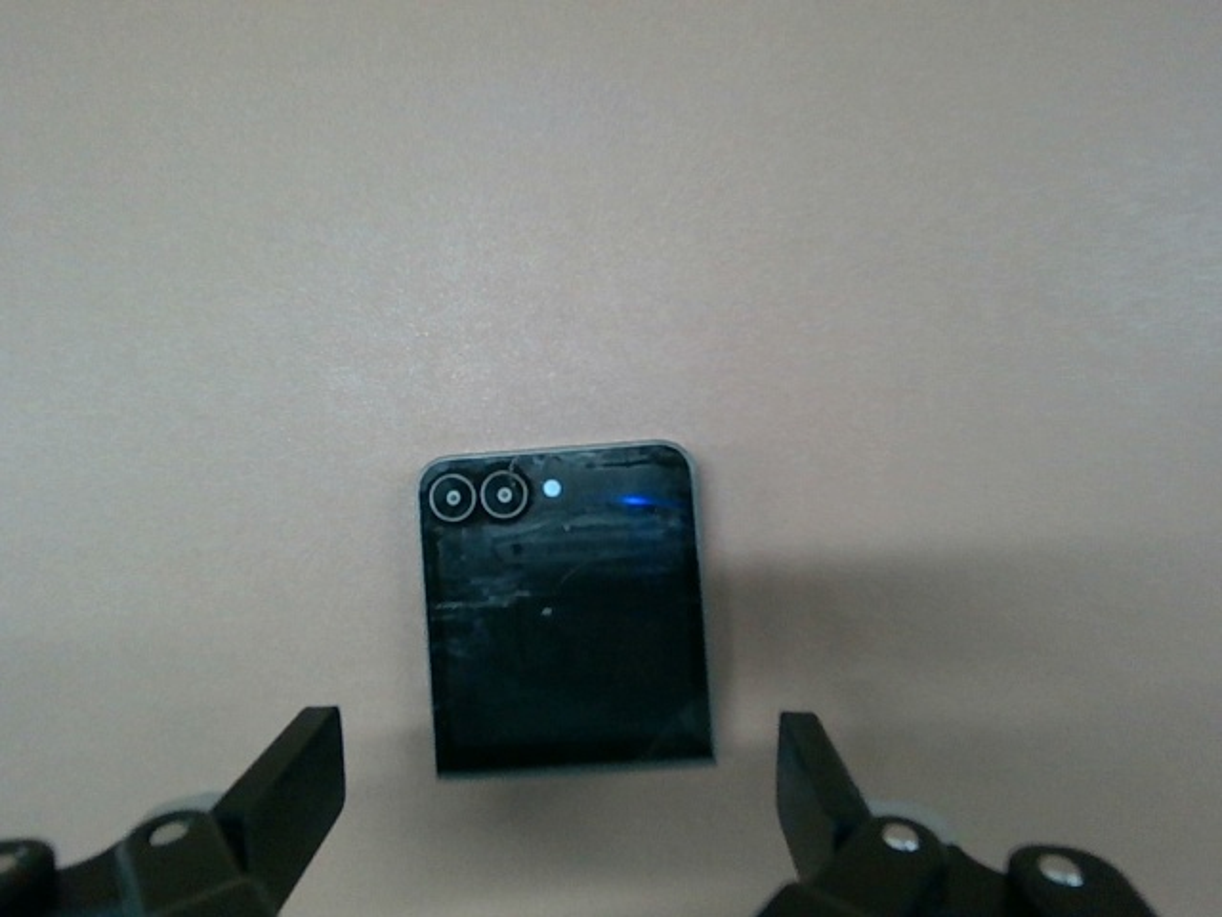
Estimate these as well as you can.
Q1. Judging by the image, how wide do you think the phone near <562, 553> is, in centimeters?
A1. 7.1 centimetres

